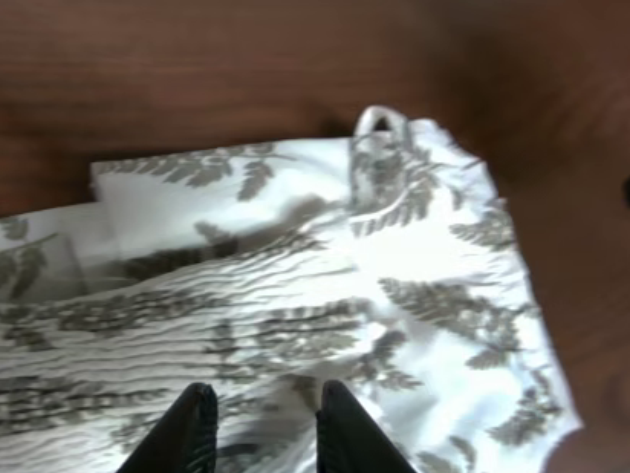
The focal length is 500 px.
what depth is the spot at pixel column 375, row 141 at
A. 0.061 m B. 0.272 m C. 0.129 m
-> B
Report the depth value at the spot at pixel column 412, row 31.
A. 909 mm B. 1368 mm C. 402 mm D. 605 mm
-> C
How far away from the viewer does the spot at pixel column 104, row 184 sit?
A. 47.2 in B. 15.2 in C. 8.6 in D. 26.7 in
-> C
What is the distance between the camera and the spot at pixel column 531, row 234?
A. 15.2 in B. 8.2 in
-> A
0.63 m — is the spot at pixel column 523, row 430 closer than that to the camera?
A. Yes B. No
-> A
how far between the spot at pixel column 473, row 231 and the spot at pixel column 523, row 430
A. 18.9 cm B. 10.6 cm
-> B
